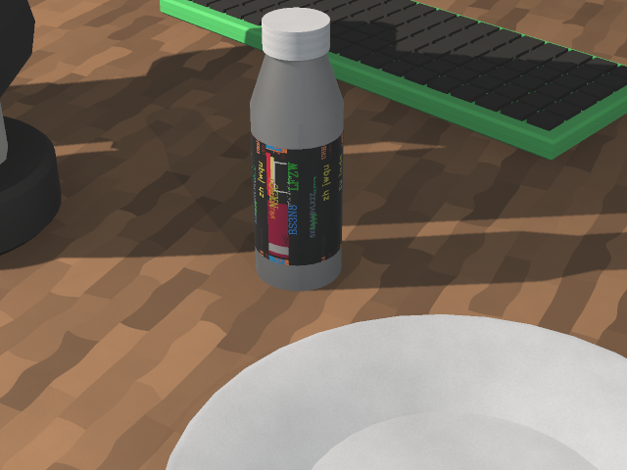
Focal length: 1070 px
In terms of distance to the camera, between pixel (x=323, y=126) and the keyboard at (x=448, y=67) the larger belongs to the keyboard at (x=448, y=67).
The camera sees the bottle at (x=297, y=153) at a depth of 0.480 metres.
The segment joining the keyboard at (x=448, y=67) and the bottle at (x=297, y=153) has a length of 0.258 metres.
